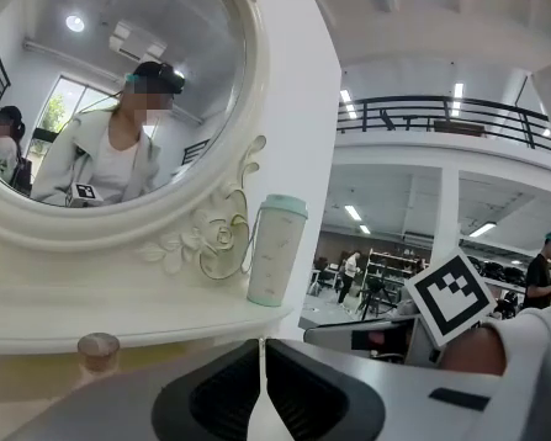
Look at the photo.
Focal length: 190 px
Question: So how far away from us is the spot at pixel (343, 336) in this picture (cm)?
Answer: The depth is 16.6 cm.

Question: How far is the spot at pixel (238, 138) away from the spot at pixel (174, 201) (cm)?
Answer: Roughly 16.7 cm.

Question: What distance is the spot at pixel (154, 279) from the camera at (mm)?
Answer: About 233 mm from the camera.

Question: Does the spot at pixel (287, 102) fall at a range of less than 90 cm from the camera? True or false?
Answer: True.

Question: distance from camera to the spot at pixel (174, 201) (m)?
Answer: It's about 0.242 m away.

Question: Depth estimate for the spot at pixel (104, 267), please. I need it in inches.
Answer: Depth: 7.0 in.

